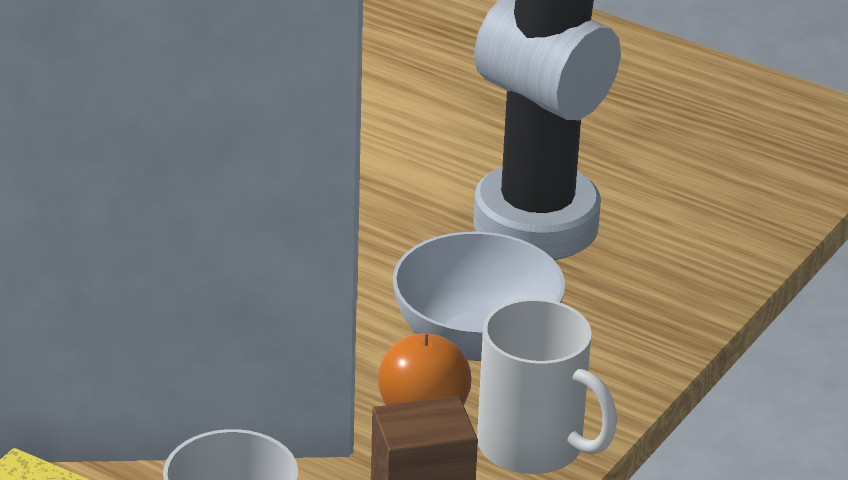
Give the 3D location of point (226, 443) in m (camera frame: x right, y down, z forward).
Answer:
(-0.133, 0.137, 1.721)

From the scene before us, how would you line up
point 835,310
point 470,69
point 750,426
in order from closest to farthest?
point 470,69, point 750,426, point 835,310

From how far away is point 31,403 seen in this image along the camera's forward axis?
5.921 ft

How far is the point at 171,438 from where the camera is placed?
1.831 m

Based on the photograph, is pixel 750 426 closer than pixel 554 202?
No

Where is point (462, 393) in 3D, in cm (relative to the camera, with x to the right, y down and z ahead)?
(2.8, 11.2, 185.9)

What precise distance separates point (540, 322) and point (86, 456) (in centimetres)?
34.1

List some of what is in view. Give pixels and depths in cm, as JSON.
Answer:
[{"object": "bowl", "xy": [470, 283], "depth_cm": 200.5}]

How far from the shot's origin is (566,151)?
79.88 inches

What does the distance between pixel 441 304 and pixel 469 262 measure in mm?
41

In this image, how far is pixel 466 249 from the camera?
6.567 ft

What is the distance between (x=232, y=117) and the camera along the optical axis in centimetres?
168.0

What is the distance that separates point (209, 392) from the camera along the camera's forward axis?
180.9 centimetres

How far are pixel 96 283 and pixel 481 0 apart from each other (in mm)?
759

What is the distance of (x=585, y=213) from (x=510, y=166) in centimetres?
7.2

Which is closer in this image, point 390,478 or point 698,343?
point 390,478

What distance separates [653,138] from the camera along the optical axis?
7.277 feet

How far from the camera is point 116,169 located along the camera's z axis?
169.7 centimetres
